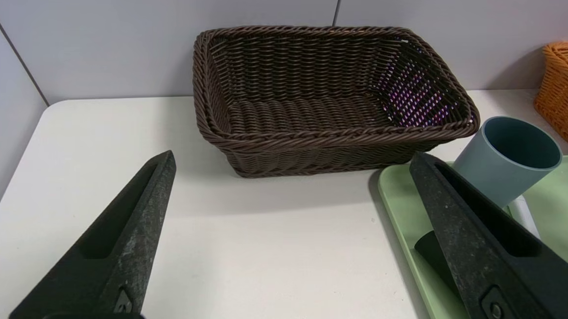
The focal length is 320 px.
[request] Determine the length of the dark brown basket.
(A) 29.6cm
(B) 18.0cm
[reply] A
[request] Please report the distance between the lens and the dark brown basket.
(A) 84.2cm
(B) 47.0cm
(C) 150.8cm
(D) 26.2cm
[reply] B
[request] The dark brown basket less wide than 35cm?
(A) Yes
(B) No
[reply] A
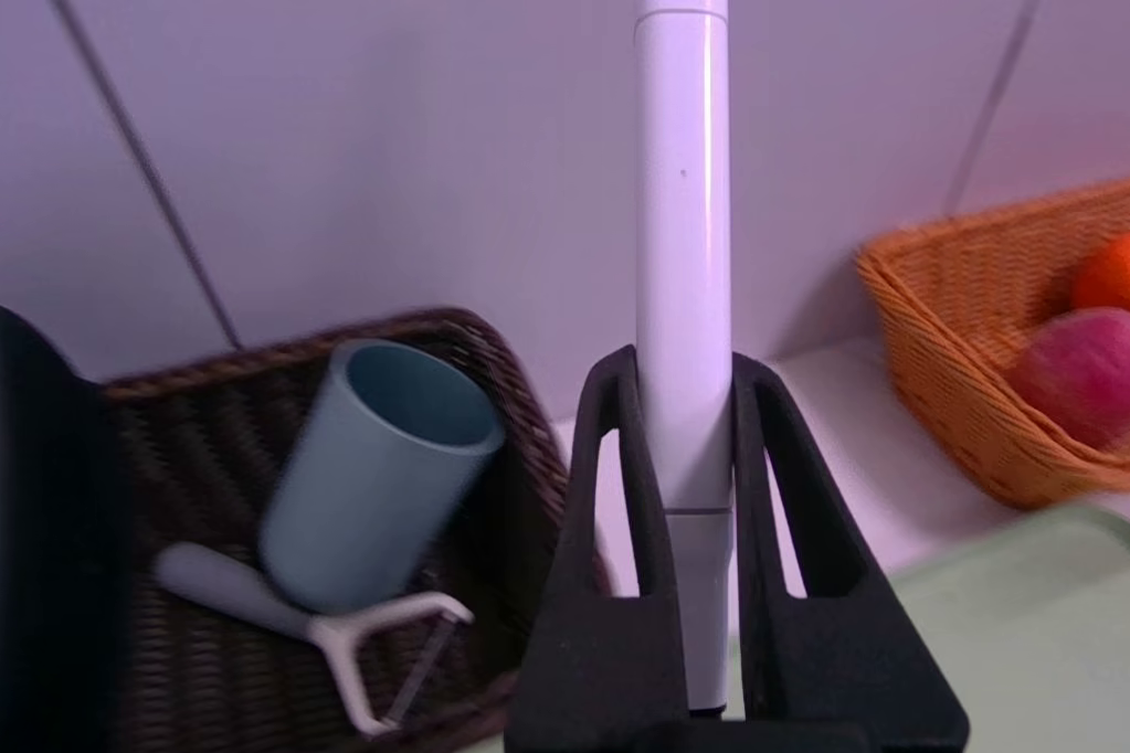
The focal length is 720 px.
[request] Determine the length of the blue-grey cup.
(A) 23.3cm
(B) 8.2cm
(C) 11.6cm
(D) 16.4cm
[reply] C
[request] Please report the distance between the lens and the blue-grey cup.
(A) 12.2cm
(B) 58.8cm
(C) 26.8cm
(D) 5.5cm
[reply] C
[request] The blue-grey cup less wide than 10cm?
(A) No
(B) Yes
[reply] B
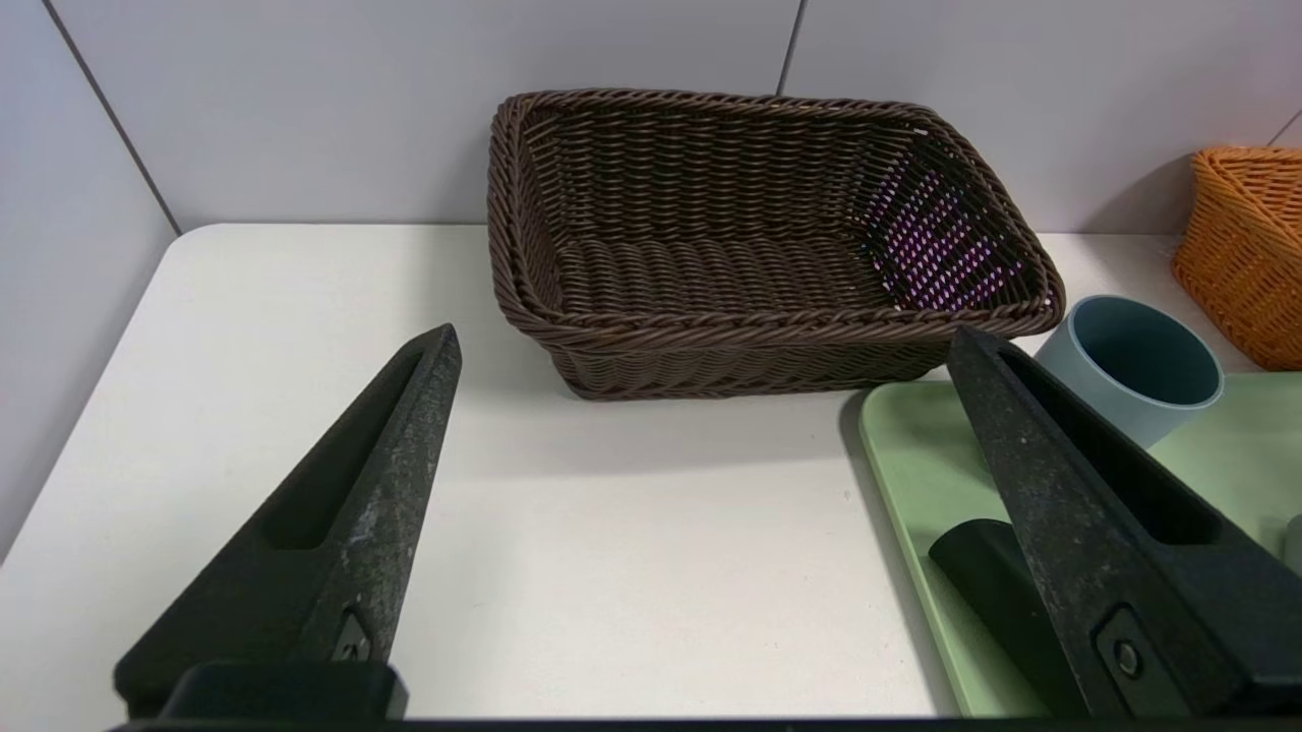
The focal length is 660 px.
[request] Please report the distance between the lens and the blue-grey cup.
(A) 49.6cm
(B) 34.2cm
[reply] B
